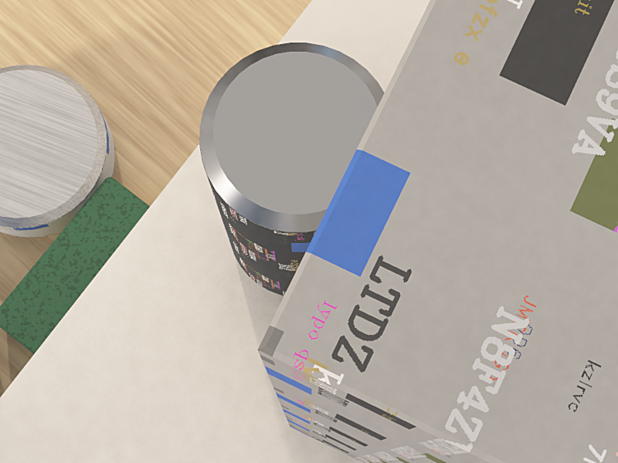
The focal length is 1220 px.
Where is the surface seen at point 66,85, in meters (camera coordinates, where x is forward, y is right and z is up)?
(0.617, -0.123, 0.074)

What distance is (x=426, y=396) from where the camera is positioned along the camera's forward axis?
0.154m

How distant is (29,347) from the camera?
1.959 ft

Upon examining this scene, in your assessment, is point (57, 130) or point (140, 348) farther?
point (57, 130)

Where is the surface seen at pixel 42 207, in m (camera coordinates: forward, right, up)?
(0.604, -0.132, 0.012)

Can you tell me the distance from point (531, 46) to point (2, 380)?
0.507 metres

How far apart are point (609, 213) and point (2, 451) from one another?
32.9 cm

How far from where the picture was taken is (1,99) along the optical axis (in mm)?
615

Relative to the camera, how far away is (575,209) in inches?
6.23

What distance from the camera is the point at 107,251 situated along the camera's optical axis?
60.6cm

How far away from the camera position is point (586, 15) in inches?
6.43

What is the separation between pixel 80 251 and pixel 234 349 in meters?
0.184

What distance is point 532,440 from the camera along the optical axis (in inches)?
6.01

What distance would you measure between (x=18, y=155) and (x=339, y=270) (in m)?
0.479

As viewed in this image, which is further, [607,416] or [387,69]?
[387,69]

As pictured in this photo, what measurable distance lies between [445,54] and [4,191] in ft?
1.559

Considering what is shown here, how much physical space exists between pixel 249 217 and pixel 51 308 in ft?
0.990

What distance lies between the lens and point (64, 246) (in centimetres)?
60.7

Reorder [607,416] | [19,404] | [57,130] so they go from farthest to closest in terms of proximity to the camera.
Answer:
[57,130] → [19,404] → [607,416]

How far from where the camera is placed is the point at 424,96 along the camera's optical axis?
0.528 ft

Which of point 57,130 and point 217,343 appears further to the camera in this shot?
point 57,130

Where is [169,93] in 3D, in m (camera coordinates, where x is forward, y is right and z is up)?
(0.652, -0.075, 0.074)

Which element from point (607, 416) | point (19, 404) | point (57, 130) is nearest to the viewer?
point (607, 416)
